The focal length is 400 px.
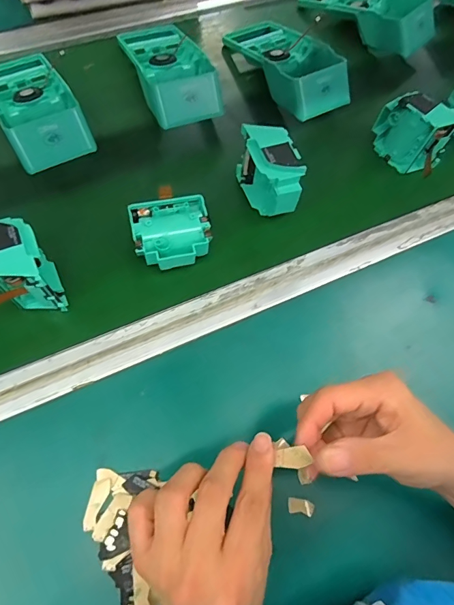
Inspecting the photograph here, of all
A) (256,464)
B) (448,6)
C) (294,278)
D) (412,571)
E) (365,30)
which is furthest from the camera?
(448,6)

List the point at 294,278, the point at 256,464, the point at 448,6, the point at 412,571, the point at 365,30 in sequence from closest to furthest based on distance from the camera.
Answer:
the point at 256,464 < the point at 412,571 < the point at 294,278 < the point at 365,30 < the point at 448,6

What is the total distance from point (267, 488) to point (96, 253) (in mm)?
290

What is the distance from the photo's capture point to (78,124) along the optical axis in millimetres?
419

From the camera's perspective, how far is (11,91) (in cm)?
46.2

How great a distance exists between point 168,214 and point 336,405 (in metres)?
0.24

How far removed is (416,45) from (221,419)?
542 mm

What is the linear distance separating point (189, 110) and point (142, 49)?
134 millimetres

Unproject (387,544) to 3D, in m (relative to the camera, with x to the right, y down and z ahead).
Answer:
(0.134, 0.202, 0.332)

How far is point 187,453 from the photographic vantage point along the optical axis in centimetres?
41.9

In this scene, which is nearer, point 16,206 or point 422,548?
point 422,548

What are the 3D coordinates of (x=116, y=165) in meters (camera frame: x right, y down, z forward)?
(-0.130, -0.161, 0.467)

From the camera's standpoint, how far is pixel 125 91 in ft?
1.64

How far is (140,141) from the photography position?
0.48 meters

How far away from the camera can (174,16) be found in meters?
0.57

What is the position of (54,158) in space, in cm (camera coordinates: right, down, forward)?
(-18.2, -15.2, 41.9)

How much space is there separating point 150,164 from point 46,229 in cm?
14.3

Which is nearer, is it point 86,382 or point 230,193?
point 86,382

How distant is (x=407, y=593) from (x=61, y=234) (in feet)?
1.35

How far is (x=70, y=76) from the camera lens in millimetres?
499

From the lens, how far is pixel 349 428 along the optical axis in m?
0.29

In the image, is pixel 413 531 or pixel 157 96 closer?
pixel 413 531

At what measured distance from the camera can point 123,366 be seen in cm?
36.0
